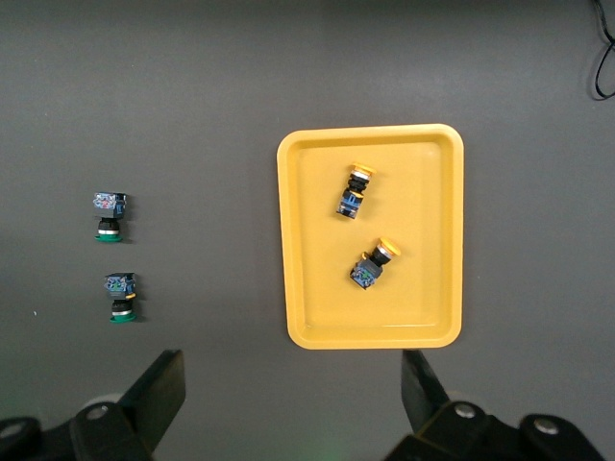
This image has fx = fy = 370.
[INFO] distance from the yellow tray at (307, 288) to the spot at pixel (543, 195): 38 cm.
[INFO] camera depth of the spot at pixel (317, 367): 62 cm.
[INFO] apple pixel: Apple not found.
